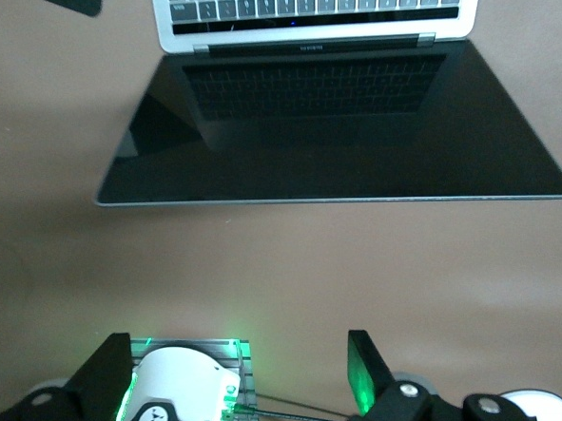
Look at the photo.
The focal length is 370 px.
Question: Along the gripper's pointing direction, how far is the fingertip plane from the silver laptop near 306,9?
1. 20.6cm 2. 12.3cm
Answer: 1

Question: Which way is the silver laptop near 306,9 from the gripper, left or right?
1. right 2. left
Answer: 1

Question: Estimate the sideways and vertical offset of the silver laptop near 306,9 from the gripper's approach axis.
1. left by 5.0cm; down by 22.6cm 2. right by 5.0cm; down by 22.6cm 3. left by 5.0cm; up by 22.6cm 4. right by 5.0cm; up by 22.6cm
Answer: 4

